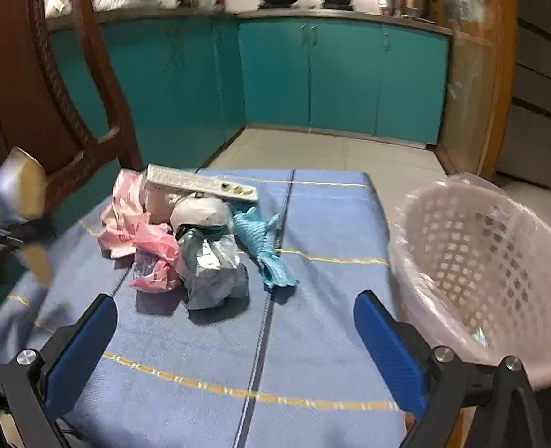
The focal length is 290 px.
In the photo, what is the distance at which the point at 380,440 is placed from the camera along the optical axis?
153 millimetres

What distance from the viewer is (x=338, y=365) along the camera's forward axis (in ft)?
0.68

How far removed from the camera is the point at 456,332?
171mm

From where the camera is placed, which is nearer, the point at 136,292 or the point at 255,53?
the point at 136,292

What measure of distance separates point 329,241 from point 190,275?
0.17m

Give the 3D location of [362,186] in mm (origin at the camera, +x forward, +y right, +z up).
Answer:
(420, 132, 56)

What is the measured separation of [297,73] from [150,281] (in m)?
1.71

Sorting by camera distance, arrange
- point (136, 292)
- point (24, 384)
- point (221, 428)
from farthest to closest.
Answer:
point (136, 292), point (221, 428), point (24, 384)

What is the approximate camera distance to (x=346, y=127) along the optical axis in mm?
1758

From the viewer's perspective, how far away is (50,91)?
287mm

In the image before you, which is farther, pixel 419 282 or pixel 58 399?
pixel 419 282

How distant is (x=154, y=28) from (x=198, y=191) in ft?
2.91

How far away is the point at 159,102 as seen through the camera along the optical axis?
925mm

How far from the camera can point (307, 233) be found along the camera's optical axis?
0.34 meters

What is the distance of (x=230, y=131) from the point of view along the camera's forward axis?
1640mm

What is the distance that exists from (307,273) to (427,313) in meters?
0.13

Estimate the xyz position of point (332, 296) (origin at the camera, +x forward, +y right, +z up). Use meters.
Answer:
(0.263, 0.054, -0.068)

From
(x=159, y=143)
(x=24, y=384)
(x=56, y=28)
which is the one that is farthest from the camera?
(x=159, y=143)

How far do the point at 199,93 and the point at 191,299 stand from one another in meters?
1.21

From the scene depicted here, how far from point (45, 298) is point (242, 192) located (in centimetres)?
27.0

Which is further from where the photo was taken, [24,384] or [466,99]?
[466,99]

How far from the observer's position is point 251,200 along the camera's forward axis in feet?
1.12

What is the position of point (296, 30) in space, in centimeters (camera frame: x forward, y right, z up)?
(143.8, 16.2, 113.9)
